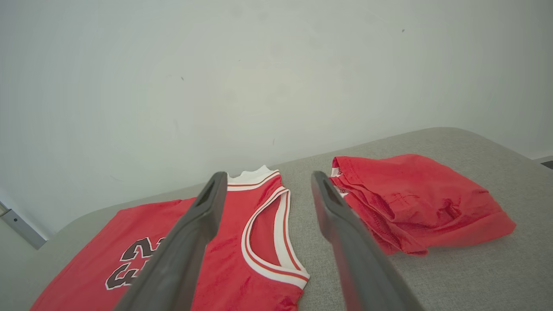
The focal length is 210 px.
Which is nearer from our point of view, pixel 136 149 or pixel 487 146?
pixel 487 146

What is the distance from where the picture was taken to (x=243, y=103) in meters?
0.571

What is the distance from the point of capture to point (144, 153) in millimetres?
649

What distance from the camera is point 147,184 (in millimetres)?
698

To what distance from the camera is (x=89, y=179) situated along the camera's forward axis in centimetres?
70.1

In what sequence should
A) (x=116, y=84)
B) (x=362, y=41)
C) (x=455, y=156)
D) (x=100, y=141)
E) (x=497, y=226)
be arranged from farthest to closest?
(x=100, y=141)
(x=116, y=84)
(x=362, y=41)
(x=455, y=156)
(x=497, y=226)

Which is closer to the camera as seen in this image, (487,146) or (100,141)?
(487,146)

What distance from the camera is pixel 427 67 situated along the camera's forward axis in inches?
20.31

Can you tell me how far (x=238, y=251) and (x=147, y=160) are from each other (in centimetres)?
52.9

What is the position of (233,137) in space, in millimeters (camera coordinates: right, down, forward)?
(-122, -51, 615)

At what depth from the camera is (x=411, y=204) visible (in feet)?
0.671

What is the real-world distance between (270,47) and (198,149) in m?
0.351

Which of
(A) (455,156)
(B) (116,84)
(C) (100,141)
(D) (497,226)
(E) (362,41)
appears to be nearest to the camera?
(D) (497,226)

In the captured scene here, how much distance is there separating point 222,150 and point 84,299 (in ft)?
1.407

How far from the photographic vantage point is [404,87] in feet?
1.769

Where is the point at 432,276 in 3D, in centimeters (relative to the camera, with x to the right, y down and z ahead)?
(15.6, 12.0, 20.2)

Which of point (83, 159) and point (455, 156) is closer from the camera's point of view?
point (455, 156)

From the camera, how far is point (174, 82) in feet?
1.816

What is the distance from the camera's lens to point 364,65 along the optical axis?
0.520m

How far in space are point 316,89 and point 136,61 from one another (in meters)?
0.469

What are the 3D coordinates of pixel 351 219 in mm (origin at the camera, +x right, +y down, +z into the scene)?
(28, 23, 76)

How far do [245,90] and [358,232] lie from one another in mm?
534

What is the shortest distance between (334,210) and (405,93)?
0.592 metres
